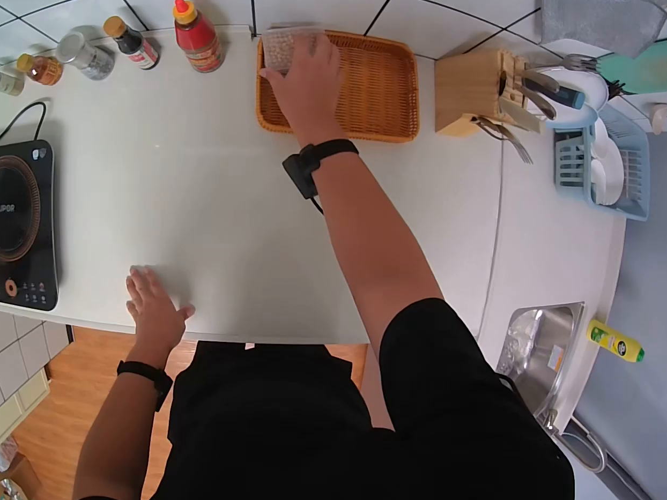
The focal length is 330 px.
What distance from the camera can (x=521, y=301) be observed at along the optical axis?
762mm

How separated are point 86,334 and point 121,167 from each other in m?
1.466

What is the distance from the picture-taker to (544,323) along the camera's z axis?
1.081m

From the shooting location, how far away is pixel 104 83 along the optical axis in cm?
47.4

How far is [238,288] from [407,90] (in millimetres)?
510

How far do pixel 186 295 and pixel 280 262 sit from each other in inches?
7.91

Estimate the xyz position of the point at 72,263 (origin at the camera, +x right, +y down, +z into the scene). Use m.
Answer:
(-0.534, 0.031, 0.525)

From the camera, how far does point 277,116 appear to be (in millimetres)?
544

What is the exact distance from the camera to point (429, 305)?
0.312 m

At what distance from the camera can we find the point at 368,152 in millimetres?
599

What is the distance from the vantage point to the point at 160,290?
0.544m

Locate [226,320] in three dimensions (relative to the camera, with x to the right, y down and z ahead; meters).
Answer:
(-0.204, 0.138, 0.603)

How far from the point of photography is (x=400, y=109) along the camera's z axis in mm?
596

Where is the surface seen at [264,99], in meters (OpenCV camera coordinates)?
(-0.117, -0.271, 0.540)

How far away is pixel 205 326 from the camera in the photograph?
0.605 meters

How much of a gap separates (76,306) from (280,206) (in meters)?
0.483

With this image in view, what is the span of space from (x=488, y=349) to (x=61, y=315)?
1024 millimetres

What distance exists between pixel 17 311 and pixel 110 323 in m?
0.278
